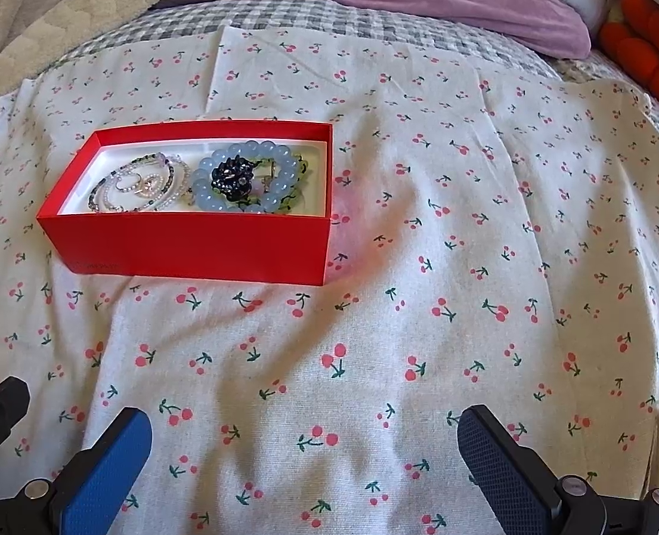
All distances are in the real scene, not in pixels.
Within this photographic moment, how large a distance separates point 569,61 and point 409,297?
2.088ft

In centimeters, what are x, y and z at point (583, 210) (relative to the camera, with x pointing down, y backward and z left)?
(-5.7, -27.1, -22.8)

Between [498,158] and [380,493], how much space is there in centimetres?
27.8

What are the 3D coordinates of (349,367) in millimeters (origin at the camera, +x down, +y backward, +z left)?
(50, -181, -11)

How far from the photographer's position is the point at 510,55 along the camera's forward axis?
0.406 meters

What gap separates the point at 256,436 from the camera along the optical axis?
162mm

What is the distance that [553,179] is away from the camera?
0.929ft

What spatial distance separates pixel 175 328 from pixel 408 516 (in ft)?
0.525

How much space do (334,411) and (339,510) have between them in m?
0.049

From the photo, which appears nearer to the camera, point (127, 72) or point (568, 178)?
point (568, 178)

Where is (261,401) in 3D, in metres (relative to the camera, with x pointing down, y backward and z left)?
(0.066, -0.172, 0.034)

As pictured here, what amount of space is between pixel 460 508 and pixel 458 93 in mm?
368

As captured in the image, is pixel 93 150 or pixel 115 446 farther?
pixel 93 150

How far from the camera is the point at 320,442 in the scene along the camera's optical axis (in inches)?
6.29

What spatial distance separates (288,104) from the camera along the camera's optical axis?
31.8 centimetres

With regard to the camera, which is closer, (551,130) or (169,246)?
(169,246)

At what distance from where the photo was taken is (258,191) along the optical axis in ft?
0.684

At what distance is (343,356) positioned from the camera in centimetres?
18.3

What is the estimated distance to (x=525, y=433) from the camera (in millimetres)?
165

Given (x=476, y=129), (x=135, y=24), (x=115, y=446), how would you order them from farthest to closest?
(x=135, y=24) → (x=476, y=129) → (x=115, y=446)

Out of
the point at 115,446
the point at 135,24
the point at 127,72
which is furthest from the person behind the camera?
the point at 135,24

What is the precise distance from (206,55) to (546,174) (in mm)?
364

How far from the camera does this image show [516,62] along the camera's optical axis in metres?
0.392
